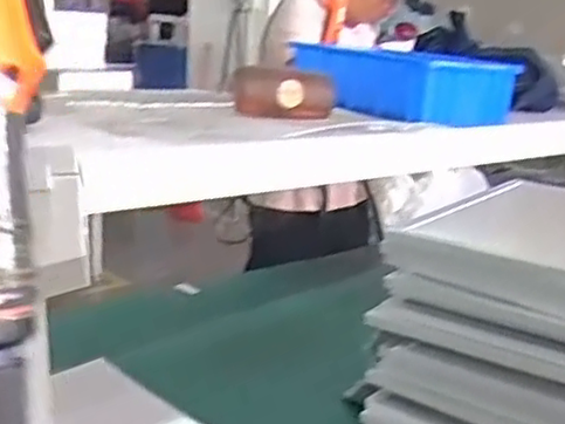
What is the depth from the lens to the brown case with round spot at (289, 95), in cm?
78.9
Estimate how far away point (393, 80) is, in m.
0.933
